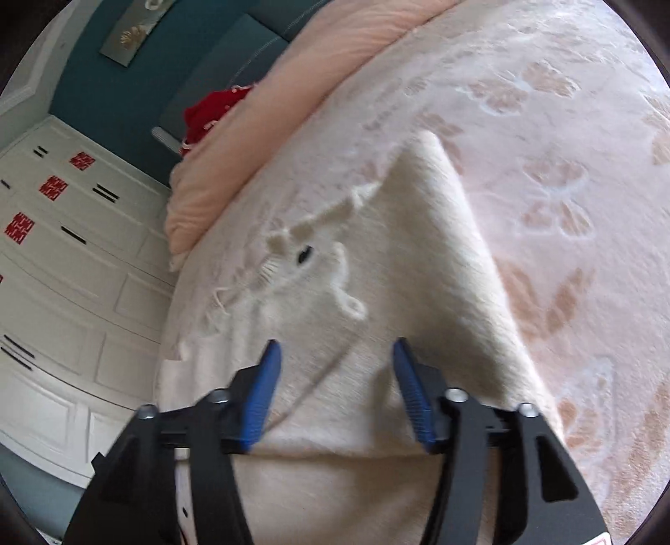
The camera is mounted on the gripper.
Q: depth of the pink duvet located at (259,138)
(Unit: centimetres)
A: Roughly 59.9 centimetres from the viewpoint.
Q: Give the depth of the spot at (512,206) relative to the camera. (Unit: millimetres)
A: Looks like 124 millimetres.
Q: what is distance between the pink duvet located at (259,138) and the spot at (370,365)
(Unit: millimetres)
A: Straight line: 667 millimetres.
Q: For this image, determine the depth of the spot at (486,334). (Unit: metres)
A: It's about 0.097 metres away.
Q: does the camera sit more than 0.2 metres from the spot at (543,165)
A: no
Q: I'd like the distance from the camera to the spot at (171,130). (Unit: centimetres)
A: I'd say 119.6 centimetres.
